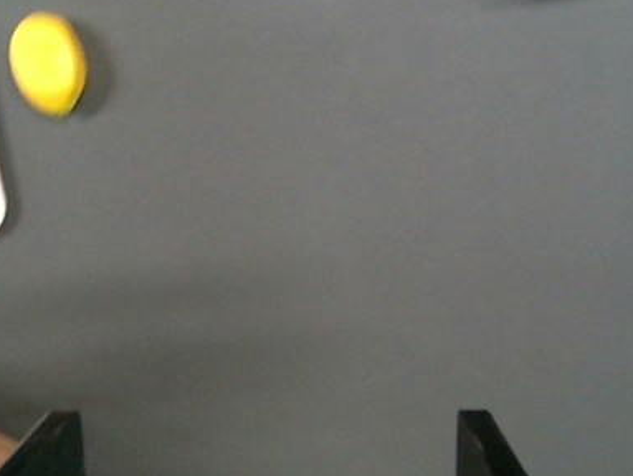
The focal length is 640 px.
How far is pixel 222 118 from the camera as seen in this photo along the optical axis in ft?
1.898

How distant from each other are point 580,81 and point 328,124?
0.237 meters

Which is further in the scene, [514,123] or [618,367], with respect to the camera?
[618,367]

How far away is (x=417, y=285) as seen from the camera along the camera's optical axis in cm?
62.8

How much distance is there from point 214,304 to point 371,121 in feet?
0.761

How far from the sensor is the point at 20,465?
0.383ft

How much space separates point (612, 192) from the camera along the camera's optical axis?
0.613 m

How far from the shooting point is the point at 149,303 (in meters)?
0.620

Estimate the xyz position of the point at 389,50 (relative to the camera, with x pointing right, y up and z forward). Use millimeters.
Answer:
(66, 170, 570)

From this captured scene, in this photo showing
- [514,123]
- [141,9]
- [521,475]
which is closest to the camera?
[521,475]

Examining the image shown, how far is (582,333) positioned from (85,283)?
494 millimetres

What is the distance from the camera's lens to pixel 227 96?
0.574m

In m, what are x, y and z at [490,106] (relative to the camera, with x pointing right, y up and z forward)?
(0.160, 0.122, 0.587)

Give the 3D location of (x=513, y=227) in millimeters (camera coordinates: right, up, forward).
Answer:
(189, 11, 617)

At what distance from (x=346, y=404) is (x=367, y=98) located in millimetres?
307

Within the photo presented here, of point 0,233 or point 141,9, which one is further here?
point 0,233

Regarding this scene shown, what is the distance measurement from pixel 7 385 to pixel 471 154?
509mm

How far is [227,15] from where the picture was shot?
1.824 ft

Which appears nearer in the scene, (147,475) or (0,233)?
(0,233)

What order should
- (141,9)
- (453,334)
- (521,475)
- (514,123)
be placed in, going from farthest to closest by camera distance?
(453,334) > (514,123) > (141,9) > (521,475)

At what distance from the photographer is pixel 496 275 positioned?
0.629 metres

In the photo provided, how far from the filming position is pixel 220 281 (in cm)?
61.8

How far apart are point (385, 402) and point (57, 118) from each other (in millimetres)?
423
